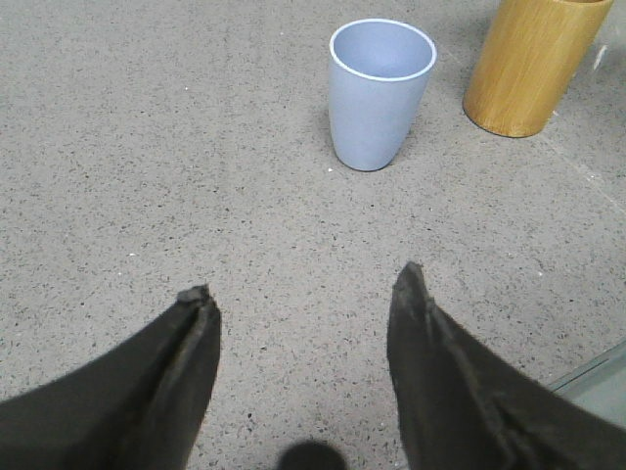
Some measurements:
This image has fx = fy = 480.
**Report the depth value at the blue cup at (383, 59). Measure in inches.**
15.6

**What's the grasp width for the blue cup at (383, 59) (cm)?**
6.8

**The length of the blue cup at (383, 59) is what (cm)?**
11.7

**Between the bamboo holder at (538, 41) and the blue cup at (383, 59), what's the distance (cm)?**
12.1

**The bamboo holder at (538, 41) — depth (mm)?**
383

